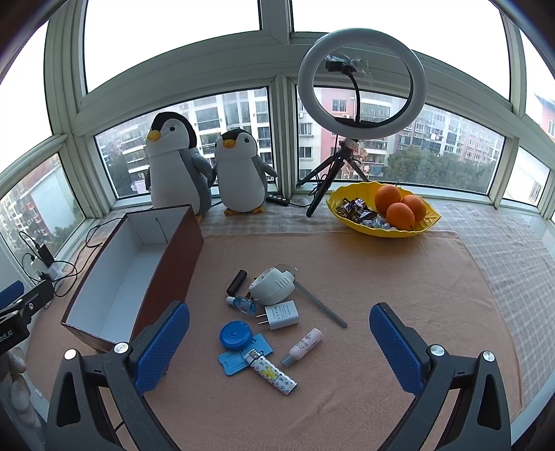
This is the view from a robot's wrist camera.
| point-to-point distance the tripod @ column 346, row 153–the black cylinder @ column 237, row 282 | 38 centimeters |
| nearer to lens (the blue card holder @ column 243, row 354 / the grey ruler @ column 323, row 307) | the blue card holder |
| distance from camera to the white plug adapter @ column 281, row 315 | 31 centimeters |
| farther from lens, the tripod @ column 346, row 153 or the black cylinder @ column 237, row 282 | the tripod |
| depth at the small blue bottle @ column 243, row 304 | 33 centimeters |
